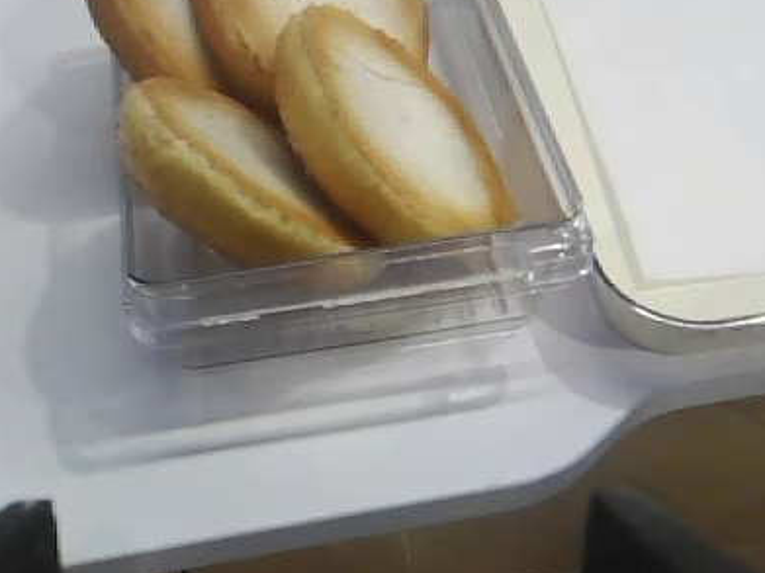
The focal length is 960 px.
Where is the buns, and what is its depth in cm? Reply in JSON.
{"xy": [317, 122], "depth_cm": 27.9}
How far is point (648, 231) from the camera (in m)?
0.33
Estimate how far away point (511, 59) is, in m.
0.34
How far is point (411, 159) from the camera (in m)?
0.28
